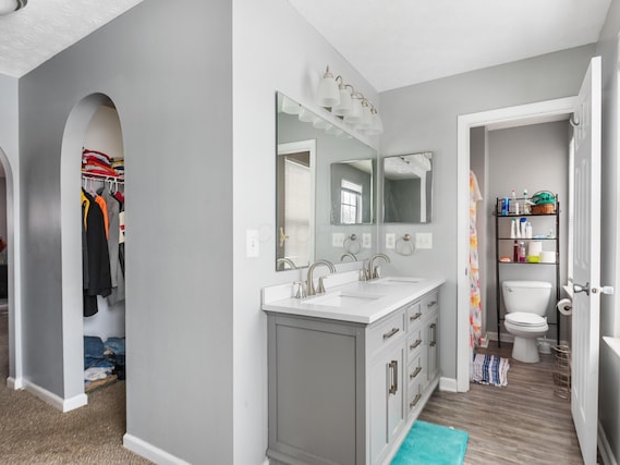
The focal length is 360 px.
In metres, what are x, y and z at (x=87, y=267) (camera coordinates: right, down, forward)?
(-1.69, 0.27, 2.85)

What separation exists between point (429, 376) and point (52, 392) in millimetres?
2680

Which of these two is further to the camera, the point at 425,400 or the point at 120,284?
the point at 120,284

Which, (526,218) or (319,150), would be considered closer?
(319,150)

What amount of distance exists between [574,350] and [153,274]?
2456 millimetres

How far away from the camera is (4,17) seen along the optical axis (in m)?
2.13

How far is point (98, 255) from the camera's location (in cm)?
291

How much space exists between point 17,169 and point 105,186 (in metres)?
0.60

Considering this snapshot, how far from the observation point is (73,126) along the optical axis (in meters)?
2.53

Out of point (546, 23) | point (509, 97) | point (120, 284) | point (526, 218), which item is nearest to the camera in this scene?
point (546, 23)

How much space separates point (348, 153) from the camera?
2.70m

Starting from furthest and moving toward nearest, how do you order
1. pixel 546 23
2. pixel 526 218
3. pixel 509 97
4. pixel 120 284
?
pixel 526 218, pixel 120 284, pixel 509 97, pixel 546 23

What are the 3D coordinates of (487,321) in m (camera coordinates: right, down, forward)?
(2.05, 1.03, 4.10)

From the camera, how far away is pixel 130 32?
206 cm

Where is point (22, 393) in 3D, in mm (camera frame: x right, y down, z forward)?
(-2174, 1222, 2844)

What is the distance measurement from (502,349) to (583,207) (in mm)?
2287

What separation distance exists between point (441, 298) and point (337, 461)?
1577mm

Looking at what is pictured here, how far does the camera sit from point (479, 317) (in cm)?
353

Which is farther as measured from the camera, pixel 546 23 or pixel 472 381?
pixel 472 381

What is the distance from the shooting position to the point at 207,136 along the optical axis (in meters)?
1.72

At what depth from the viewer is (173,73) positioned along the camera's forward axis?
186 cm

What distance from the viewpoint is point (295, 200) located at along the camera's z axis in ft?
6.95

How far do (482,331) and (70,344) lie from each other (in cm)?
377
